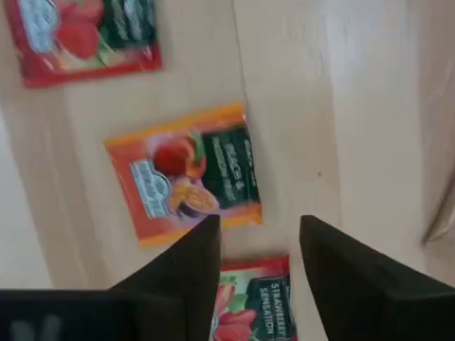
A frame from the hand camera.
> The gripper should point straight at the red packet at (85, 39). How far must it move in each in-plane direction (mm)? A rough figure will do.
85 mm to the left and 64 mm up, then it's aligned.
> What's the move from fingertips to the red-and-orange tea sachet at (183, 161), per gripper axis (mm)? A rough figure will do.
37 mm to the left, 3 mm up and 63 mm forward in the gripper frame.
